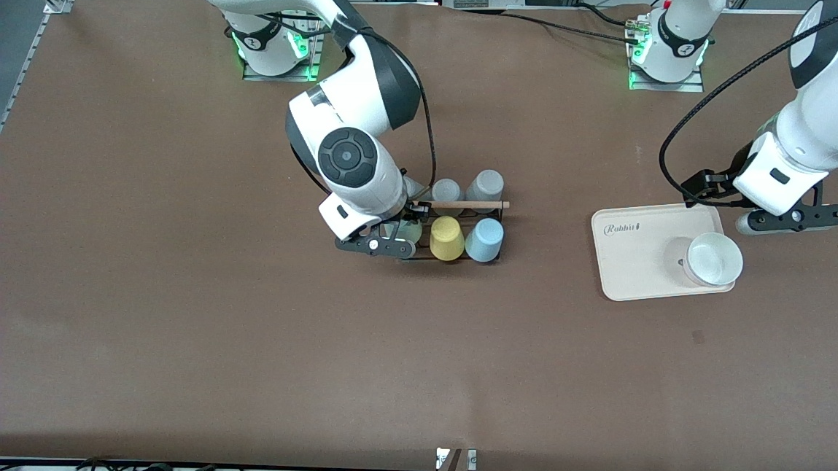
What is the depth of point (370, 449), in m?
0.973
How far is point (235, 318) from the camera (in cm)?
106.1
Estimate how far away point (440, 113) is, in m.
1.232
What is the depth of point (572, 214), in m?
1.143
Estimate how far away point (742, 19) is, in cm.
133.4
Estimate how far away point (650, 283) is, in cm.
108.3
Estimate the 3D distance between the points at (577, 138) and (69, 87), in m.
1.342
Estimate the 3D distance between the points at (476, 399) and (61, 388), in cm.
88.5
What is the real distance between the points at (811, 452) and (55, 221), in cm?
176.9
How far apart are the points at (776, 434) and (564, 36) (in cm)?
108.7
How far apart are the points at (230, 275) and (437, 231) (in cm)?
51.4
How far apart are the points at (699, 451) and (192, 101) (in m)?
1.461
